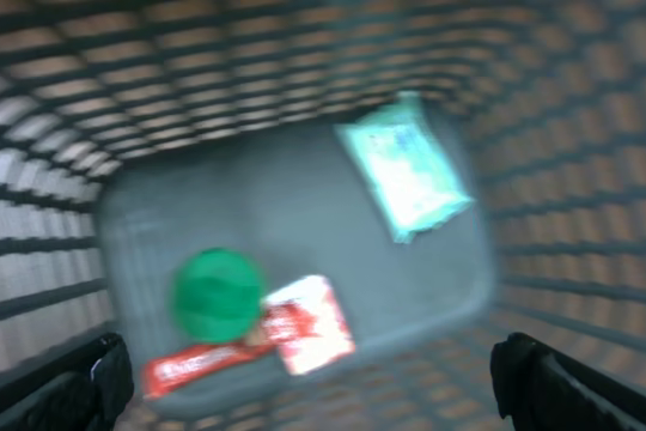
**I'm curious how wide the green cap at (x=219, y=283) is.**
Around 6.0 cm, I'd say.

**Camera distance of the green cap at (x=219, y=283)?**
27.2 cm from the camera.

